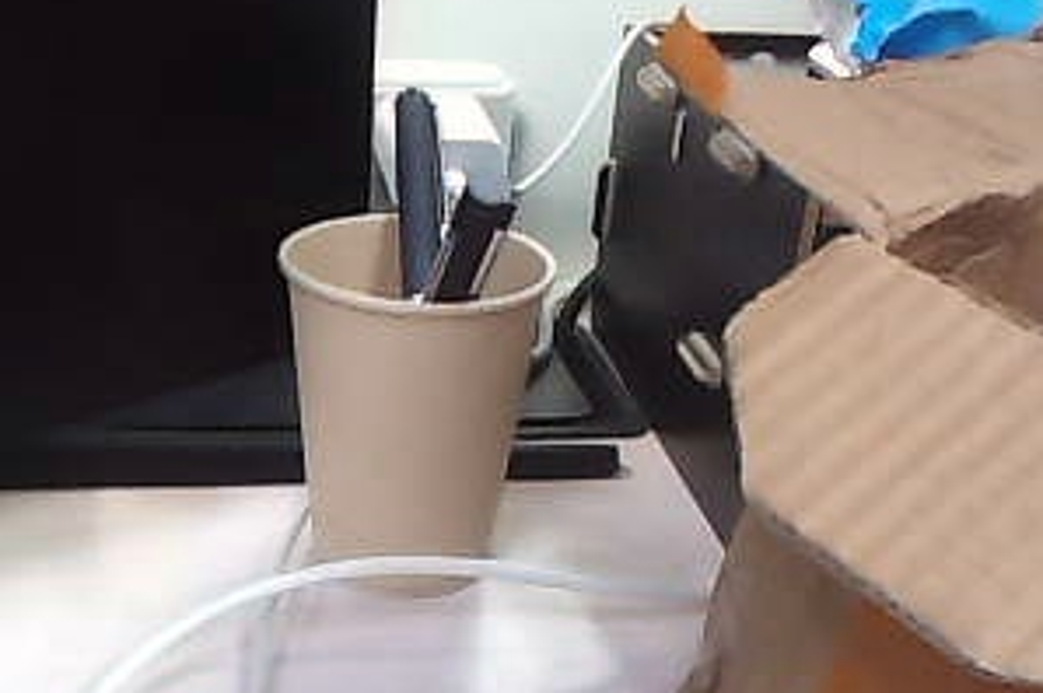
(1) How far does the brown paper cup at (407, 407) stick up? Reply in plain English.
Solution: I'd say 9.3 cm.
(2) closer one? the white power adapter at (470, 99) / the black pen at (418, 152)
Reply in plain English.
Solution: Looks like the black pen.
